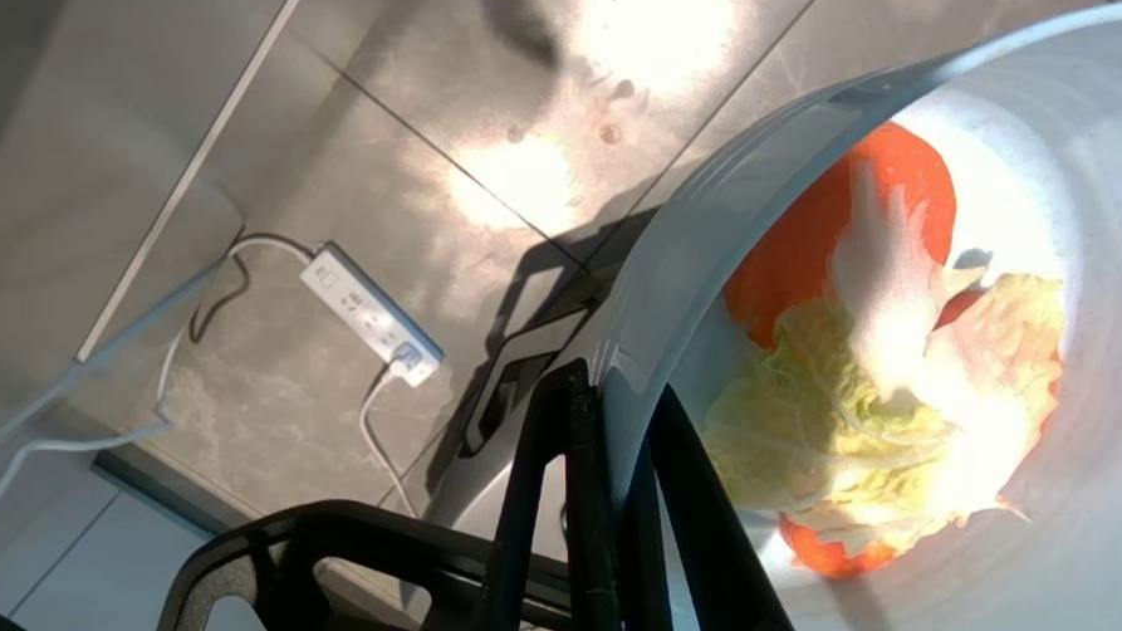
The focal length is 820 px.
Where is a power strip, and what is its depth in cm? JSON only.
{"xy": [337, 279], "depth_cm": 102.9}
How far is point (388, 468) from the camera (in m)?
1.186
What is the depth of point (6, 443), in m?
0.591
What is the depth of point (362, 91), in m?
0.948
